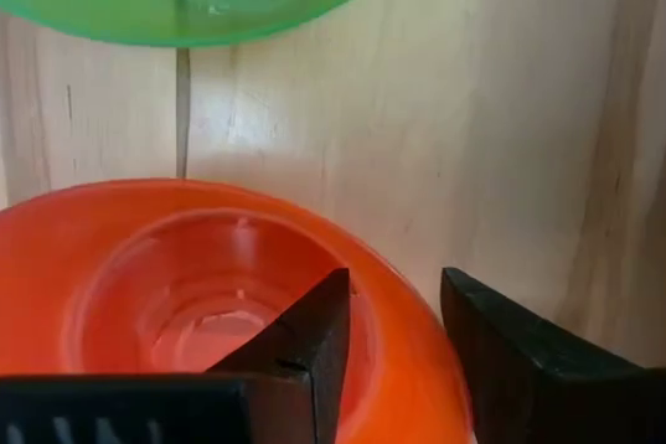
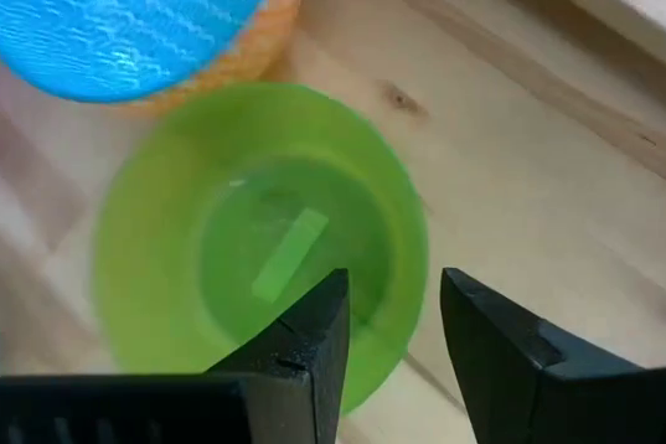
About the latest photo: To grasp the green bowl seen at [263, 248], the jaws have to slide left.
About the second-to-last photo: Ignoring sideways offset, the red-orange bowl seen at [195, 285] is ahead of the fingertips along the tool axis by 0.2 inches.
